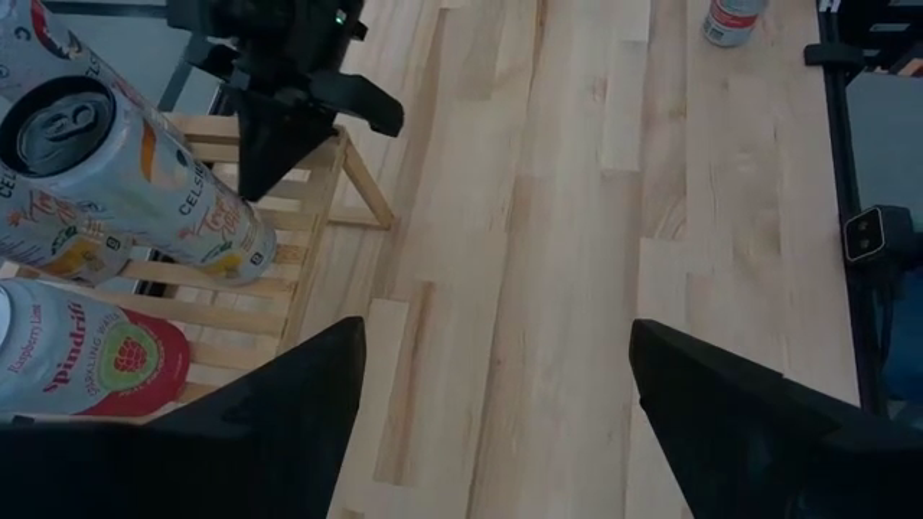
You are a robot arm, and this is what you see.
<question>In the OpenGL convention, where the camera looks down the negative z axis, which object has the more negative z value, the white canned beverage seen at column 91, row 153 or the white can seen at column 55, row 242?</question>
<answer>the white can</answer>
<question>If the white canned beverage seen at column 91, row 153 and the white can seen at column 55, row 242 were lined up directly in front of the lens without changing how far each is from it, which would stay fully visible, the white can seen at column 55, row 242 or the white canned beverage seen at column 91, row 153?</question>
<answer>the white canned beverage</answer>
